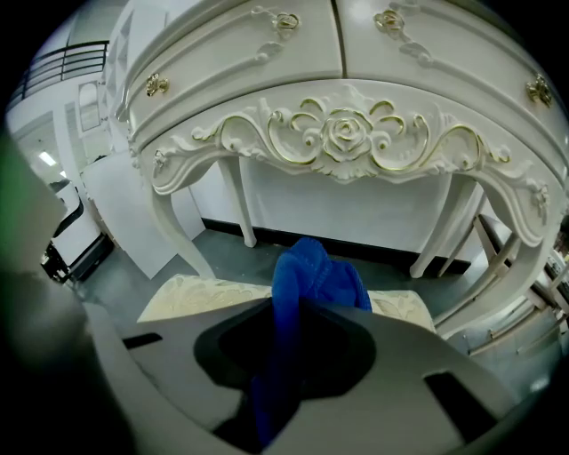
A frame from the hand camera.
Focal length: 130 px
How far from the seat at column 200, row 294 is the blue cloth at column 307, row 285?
Roughly 115 mm.
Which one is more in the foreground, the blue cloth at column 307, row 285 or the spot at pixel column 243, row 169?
The blue cloth at column 307, row 285.
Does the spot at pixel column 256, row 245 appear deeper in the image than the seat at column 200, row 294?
Yes.
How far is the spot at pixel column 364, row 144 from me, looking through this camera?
Roughly 83 mm.
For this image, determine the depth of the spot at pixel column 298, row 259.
Roughly 112 mm.
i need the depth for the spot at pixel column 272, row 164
Roughly 125 mm.
